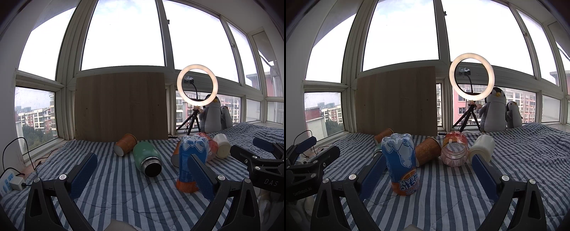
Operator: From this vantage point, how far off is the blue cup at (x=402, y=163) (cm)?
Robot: 17.8 cm.
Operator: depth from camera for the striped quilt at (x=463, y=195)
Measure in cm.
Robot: 18.2 cm.
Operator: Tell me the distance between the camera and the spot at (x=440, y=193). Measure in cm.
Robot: 19.7 cm.
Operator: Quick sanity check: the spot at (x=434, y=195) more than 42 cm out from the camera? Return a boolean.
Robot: False
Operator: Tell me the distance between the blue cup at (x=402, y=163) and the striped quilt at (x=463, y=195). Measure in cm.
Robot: 14.2 cm.
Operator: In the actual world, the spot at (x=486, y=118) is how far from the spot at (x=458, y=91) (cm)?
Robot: 24.0 cm.
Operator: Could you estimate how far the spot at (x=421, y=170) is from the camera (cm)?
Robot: 29.0 cm.
